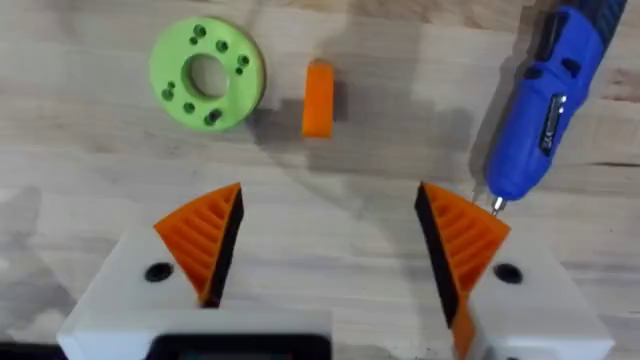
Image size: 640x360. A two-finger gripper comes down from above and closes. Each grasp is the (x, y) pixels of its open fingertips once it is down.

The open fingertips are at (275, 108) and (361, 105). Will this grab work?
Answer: Yes

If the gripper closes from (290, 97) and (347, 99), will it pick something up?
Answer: Yes

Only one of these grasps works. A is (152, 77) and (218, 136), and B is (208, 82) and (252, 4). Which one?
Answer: B

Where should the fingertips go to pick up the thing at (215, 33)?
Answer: [[177, 8], [209, 70]]

